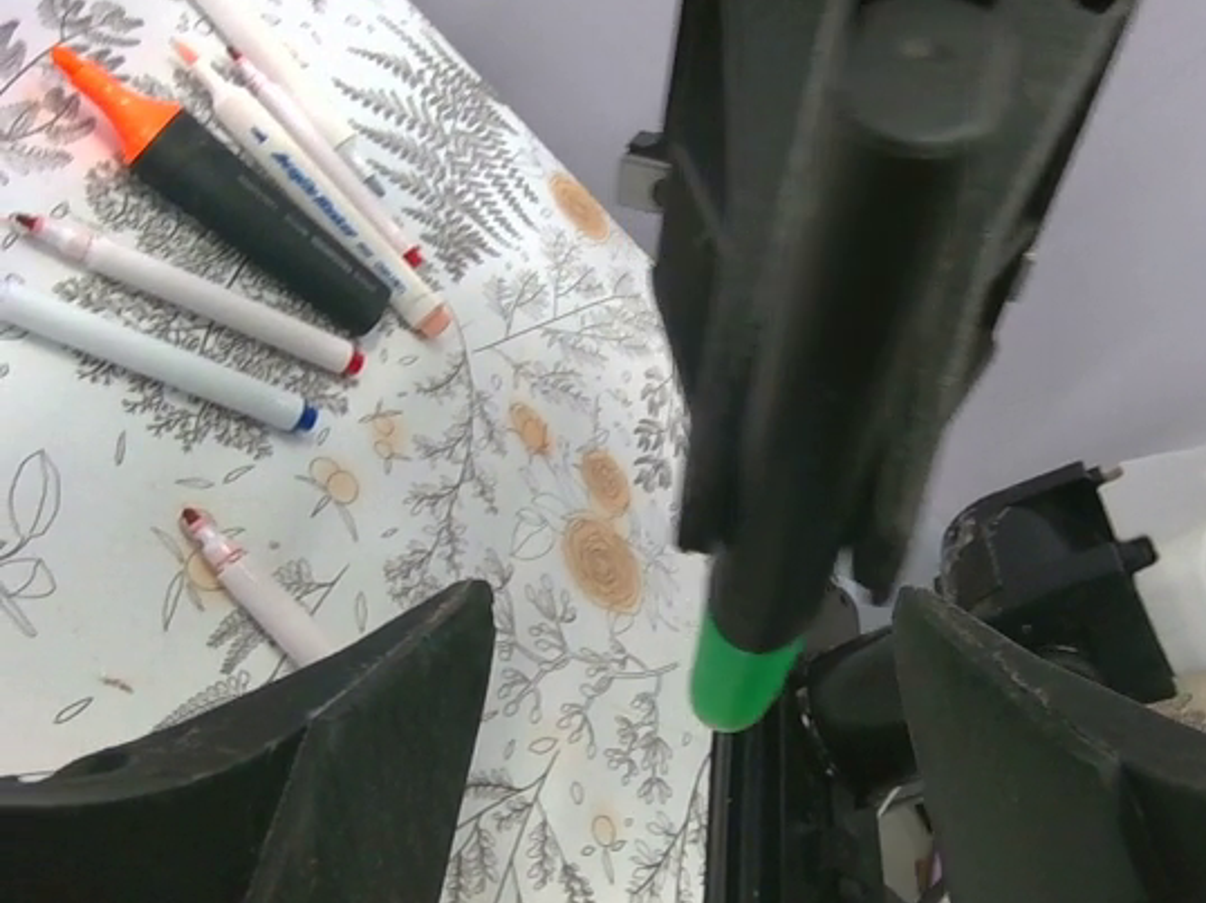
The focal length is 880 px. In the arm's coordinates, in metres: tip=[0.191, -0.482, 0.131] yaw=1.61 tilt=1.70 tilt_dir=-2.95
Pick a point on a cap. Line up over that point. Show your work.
Cap: at (137, 115)
Going straight down, the gripper lands at: (335, 821)
Offset right in the image ≈ -0.129 m
Offset up in the image ≈ 0.133 m
Image right, in the arm's axes = (cos(yaw), sin(yaw)) = (cos(1.61), sin(1.61)) = (-0.039, 0.999)
Image up, in the arm's axes = (-sin(yaw), cos(yaw)) = (-0.999, -0.039)
Move = offset right × image right + offset up × image up = -0.129 × (-0.039, 0.999) + 0.133 × (-0.999, -0.039) = (-0.128, -0.134) m
New position = tip + move = (0.191, -0.482) + (-0.128, -0.134) = (0.063, -0.616) m
Length of the move = √((-0.128)² + (-0.134)²) = 0.185 m
Lined up before the move (within 0.02 m)? 0.185 ≥ 0.02, so no
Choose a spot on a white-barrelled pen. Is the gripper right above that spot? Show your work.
White-barrelled pen: at (276, 612)
Going straight down, the gripper lands at: (335, 821)
Offset right in the image ≈ -0.034 m
Offset up in the image ≈ 0.033 m
Image right, in the arm's axes = (cos(yaw), sin(yaw)) = (cos(1.61), sin(1.61)) = (-0.039, 0.999)
Image up, in the arm's axes = (-sin(yaw), cos(yaw)) = (-0.999, -0.039)
Move = offset right × image right + offset up × image up = -0.034 × (-0.039, 0.999) + 0.033 × (-0.999, -0.039) = (-0.032, -0.035) m
New position = tip + move = (0.191, -0.482) + (-0.032, -0.035) = (0.159, -0.517) m
Length of the move = √((-0.032)² + (-0.035)²) = 0.047 m
Lined up (within 0.02 m)? 0.047 ≥ 0.02, so no
